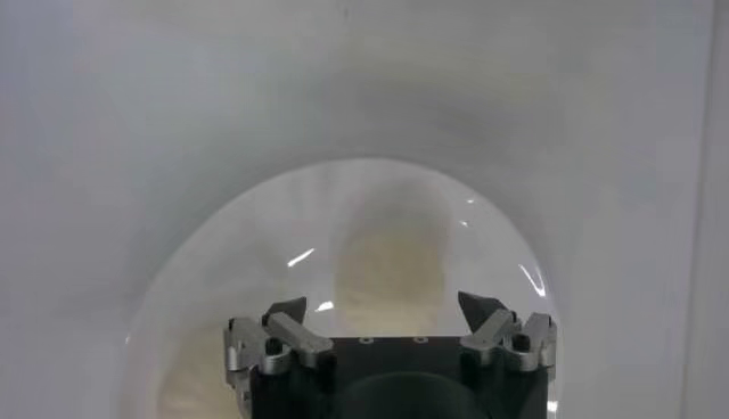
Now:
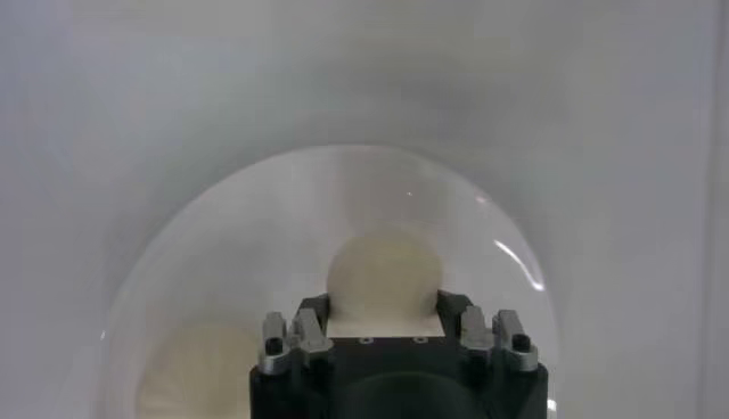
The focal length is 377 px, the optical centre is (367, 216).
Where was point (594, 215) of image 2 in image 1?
[590, 227]
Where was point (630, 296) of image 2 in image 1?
[622, 303]
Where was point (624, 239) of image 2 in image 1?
[617, 250]
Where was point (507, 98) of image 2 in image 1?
[512, 116]
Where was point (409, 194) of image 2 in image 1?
[424, 204]
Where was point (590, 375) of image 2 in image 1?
[587, 377]
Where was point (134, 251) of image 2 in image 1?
[160, 255]
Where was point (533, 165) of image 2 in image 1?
[535, 179]
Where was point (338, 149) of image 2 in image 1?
[359, 161]
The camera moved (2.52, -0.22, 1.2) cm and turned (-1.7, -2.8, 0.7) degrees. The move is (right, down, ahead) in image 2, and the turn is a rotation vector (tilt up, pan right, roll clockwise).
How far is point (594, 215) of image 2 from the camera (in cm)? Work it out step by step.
In image 1: (590, 227)
Lens distortion: small
Without the rotation = (590, 227) rotated by (1.7, 2.8, -0.7) degrees = (616, 213)
Shift in x = 616 - 594 = 22 px
Pixels from centre = 616 - 367 = 249 px
Depth = (focal length * move right - pixels from centre * move ahead) / shift = (377 * 2.52 - 249 * 1.2) / 22 = (950.04 - 298.8) / 22 = 651.24 / 22 = 29.6 cm
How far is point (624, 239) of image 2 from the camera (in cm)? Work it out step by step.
In image 1: (617, 250)
Lens distortion: small
Without the rotation = (617, 250) rotated by (1.7, 2.8, -0.7) degrees = (644, 236)
Shift in x = 644 - 624 = 20 px
Pixels from centre = 644 - 367 = 277 px
Depth = (focal length * move right - pixels from centre * move ahead) / shift = (377 * 2.52 - 277 * 1.2) / 20 = (950.04 - 332.4) / 20 = 617.64 / 20 = 30.9 cm
